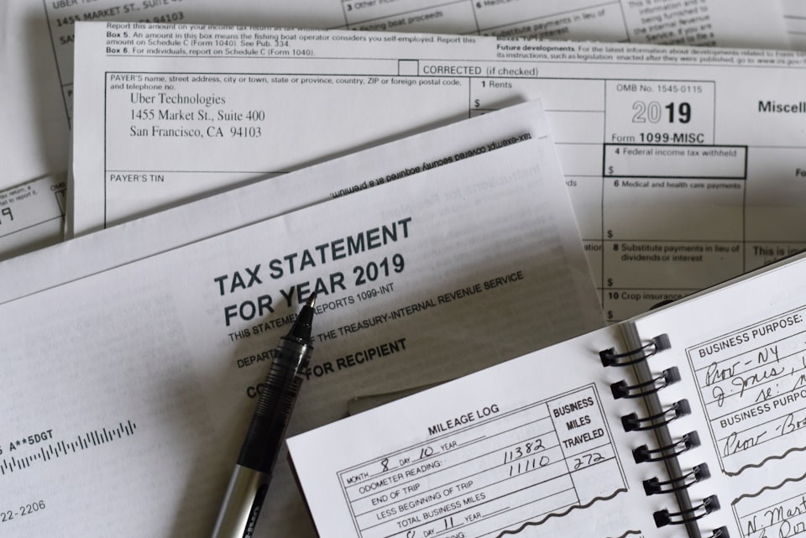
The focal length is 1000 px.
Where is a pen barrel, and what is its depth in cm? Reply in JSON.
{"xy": [274, 405], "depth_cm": 27.0}
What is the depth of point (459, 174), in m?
0.283
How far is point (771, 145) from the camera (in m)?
0.293
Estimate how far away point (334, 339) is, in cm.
28.1
